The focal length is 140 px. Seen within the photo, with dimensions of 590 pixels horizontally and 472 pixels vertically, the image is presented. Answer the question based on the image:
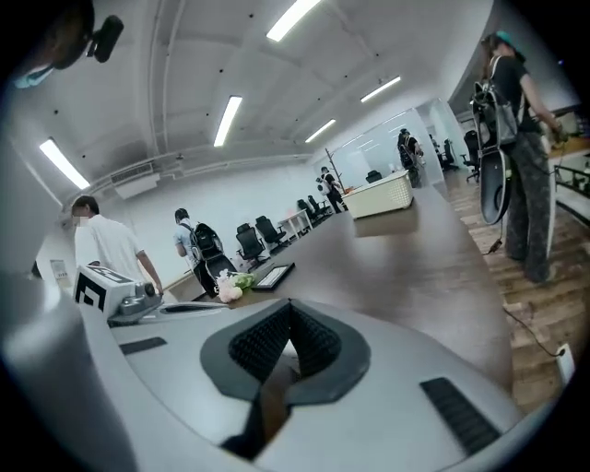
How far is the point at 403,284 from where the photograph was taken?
20.7cm

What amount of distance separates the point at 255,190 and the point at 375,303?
14.152 ft

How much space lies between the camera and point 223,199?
3.479 m

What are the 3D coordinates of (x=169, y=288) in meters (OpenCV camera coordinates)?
(-2.735, 1.233, 2.343)

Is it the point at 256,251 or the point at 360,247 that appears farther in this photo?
the point at 256,251

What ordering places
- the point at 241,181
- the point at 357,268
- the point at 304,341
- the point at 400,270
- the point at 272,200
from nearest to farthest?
the point at 304,341, the point at 400,270, the point at 357,268, the point at 241,181, the point at 272,200

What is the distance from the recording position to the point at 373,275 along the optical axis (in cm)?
27.6

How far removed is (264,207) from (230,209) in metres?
1.019

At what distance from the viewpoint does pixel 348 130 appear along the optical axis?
409.2 centimetres

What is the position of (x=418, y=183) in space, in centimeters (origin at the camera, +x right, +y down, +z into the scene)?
(275.2, -106.7, 237.8)

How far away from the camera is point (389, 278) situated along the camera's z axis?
240 mm

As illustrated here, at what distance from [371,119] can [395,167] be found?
174.2 centimetres

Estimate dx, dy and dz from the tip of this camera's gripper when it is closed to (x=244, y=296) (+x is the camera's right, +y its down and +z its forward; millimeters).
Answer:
(-165, 174, 346)

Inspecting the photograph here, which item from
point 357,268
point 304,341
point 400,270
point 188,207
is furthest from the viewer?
point 188,207

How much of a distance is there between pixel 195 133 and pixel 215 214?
209.9 cm

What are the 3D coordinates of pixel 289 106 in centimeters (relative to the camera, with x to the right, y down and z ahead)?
(-12.4, -359.8, 318.4)

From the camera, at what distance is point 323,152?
5103 millimetres

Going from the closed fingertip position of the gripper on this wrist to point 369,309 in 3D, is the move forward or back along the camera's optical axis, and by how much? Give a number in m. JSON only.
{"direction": "forward", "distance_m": 0.095}

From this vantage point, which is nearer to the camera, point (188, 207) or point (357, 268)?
point (357, 268)

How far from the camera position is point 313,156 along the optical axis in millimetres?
5461

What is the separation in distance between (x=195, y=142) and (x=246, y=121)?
146.1cm

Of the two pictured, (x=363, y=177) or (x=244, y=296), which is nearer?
(x=244, y=296)

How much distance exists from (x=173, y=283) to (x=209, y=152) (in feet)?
11.091

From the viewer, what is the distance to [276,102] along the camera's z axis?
9.411 ft

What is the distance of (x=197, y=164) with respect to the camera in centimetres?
288.7

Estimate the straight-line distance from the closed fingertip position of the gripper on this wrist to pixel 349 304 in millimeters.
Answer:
189

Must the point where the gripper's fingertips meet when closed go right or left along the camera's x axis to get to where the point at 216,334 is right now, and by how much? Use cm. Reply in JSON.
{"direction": "left", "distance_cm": 3.1}
